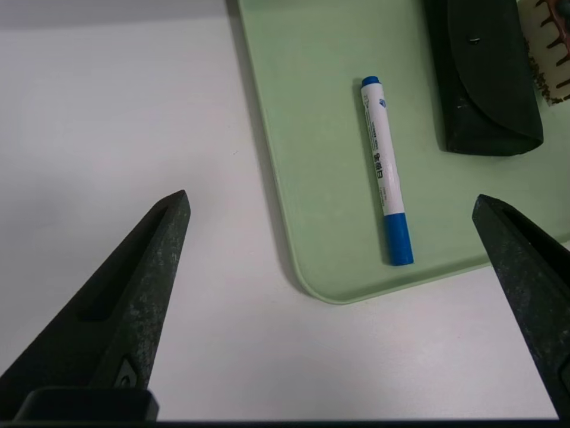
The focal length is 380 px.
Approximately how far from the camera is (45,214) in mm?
246

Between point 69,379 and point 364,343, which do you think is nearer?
point 69,379

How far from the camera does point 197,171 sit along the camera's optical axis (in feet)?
0.882

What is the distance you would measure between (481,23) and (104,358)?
0.338 m

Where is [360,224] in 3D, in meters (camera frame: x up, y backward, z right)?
(-0.008, -0.285, 0.057)

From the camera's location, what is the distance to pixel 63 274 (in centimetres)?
24.3

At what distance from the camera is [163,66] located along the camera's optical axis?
0.902ft

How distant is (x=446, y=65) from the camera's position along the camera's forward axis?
0.298 metres

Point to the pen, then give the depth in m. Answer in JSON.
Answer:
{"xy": [386, 169], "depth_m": 0.280}

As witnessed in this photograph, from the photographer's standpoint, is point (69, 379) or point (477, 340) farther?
point (477, 340)

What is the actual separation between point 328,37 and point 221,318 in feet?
0.747

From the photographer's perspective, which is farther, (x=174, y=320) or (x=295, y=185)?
(x=295, y=185)

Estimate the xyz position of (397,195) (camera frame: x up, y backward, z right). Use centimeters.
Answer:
(1.4, -27.8, 8.3)

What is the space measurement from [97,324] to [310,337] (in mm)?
211

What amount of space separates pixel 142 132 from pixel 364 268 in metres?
0.184

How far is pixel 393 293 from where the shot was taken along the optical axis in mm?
285

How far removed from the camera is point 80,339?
0.233ft

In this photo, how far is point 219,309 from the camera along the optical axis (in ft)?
0.848
